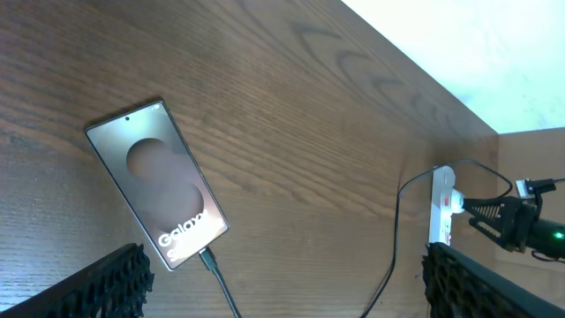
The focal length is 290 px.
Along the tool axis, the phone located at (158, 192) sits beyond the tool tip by 17.6 cm.
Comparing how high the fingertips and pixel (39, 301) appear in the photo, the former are higher.
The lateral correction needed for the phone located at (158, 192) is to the left.
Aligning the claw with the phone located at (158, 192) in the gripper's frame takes 12.9 cm left and 8.6 cm down.
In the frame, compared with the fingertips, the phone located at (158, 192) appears higher.
